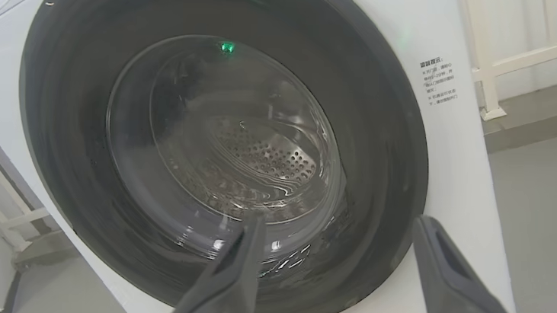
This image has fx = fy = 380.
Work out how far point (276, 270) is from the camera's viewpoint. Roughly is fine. around 0.49 m
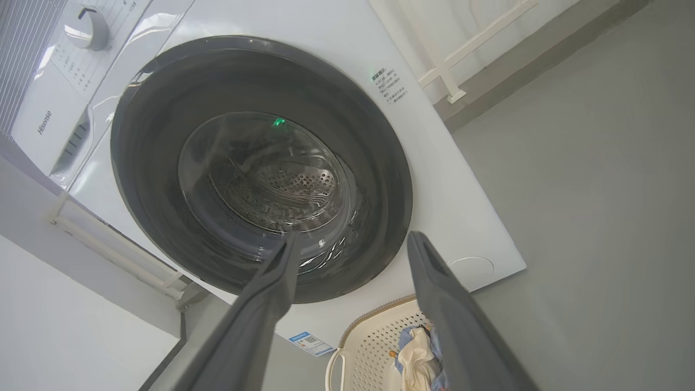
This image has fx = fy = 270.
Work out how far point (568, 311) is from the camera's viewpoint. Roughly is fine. around 0.44 m
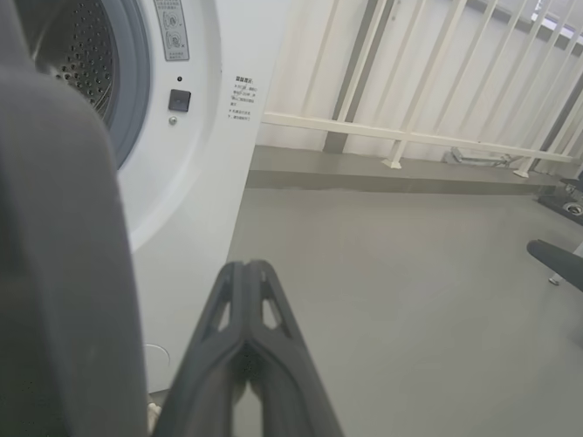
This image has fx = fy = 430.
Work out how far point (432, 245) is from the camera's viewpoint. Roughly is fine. around 1.33 m
